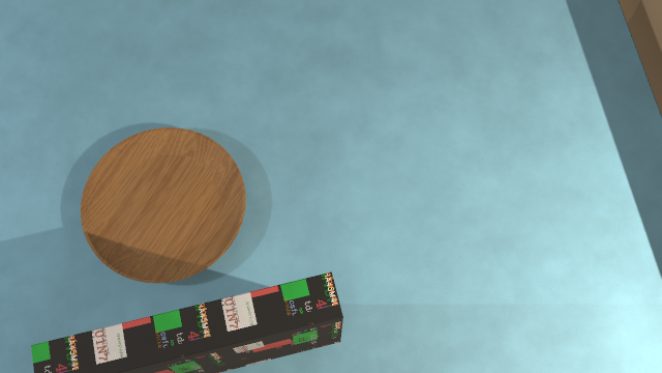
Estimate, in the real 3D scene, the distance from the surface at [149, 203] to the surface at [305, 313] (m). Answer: 0.22
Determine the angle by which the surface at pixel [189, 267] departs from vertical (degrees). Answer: 69
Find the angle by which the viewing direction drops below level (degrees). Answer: 70
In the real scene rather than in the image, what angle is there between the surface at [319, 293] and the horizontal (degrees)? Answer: 0
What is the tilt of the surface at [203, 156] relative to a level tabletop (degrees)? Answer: 17
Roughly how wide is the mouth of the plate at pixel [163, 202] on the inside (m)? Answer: 0.14
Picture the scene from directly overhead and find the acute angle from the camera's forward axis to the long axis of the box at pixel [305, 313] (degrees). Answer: 75
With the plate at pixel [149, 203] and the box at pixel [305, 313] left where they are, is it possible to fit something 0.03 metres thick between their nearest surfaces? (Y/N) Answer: Y
